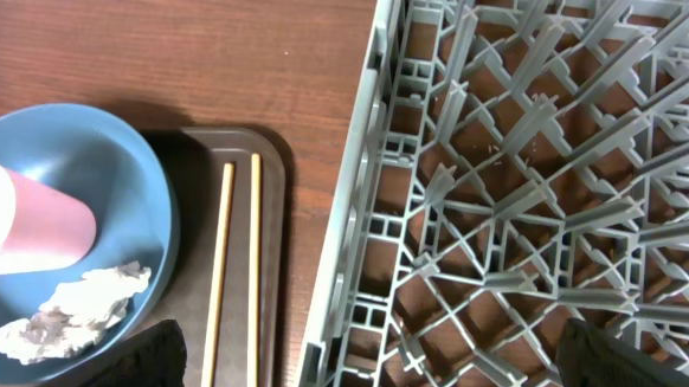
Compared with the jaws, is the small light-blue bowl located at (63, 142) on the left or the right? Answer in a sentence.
To reach the small light-blue bowl located at (63, 142), the hand has to go left.
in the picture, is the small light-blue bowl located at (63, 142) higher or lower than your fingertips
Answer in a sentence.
The small light-blue bowl located at (63, 142) is higher in the picture.
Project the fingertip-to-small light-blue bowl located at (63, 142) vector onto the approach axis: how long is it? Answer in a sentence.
The approach depth from the fingertips to the small light-blue bowl located at (63, 142) is about 23.4 cm.
